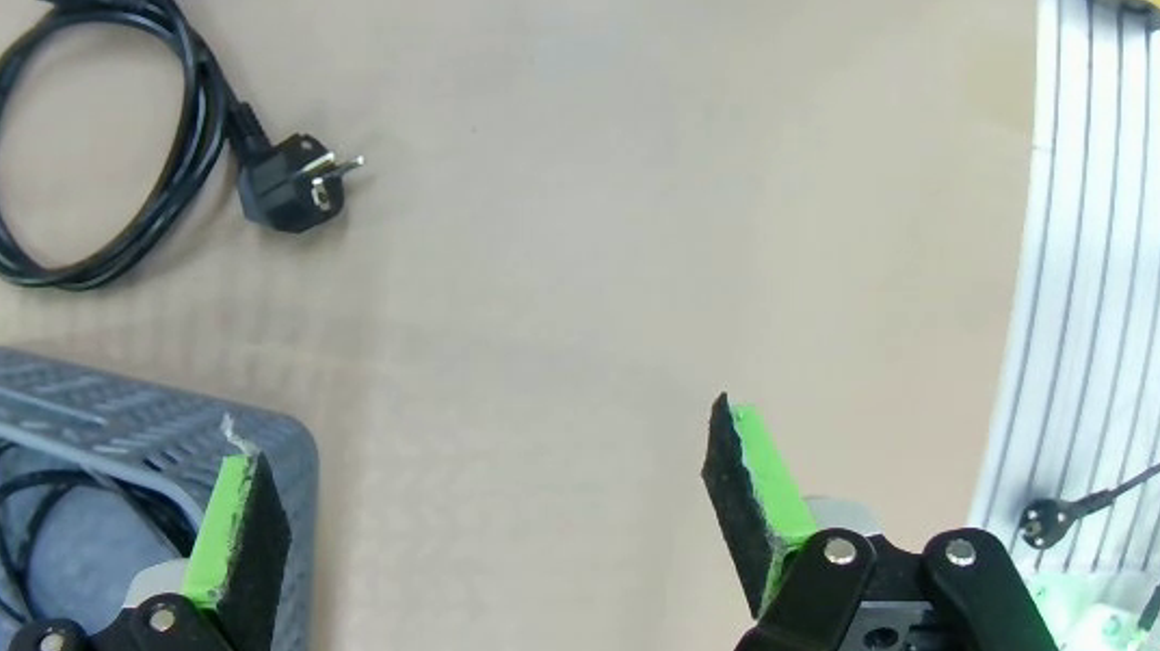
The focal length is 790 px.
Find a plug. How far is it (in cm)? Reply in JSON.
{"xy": [291, 187], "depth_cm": 30.0}
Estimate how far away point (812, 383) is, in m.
0.314
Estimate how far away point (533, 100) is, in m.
0.322
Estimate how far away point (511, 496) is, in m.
0.325
